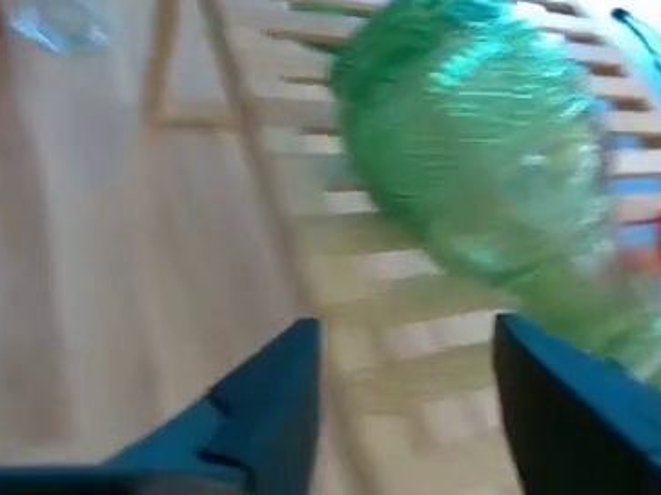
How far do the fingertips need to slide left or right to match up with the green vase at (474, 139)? 1.9 cm right.
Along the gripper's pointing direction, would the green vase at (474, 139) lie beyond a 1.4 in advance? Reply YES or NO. YES.
